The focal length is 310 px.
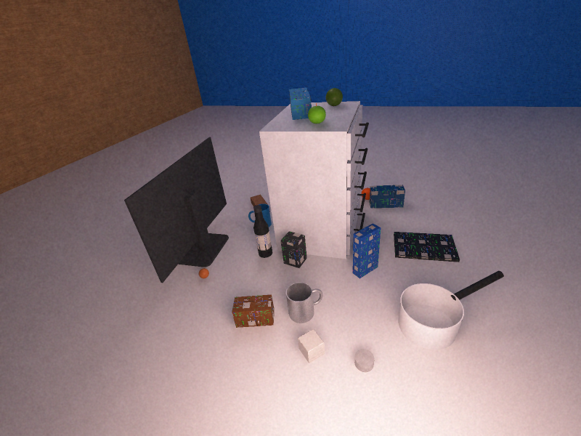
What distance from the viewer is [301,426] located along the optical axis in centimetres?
75.3

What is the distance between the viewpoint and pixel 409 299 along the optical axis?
996 millimetres

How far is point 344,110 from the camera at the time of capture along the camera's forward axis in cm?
116.4

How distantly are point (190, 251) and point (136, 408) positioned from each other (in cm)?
65.0

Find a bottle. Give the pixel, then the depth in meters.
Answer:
(261, 234), 1.234 meters

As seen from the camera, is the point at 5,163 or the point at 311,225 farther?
the point at 5,163

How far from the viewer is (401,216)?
1.458m

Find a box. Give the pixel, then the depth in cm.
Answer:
[300,103], 109.7 cm

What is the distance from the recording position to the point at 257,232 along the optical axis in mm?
1234

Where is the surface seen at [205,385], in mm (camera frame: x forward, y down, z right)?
(863, 465, -235)

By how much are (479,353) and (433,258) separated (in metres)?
0.392

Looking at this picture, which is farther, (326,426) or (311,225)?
(311,225)

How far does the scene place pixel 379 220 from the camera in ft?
4.744

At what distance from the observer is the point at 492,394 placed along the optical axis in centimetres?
77.3

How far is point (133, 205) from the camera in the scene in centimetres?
96.6

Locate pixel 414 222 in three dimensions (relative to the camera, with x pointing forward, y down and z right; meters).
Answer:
(1.405, 0.021, 0.561)

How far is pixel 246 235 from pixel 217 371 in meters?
0.659

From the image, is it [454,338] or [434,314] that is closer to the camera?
[454,338]

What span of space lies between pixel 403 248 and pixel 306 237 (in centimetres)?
39.1
